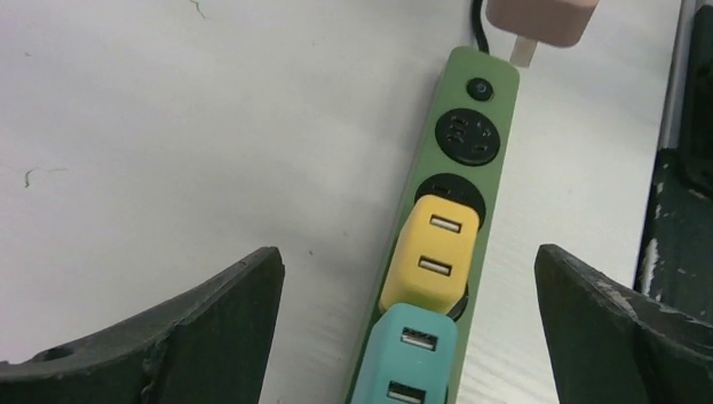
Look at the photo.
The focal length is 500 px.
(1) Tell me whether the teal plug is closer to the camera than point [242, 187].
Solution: Yes
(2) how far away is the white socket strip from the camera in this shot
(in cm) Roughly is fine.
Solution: Can't see any white socket strip
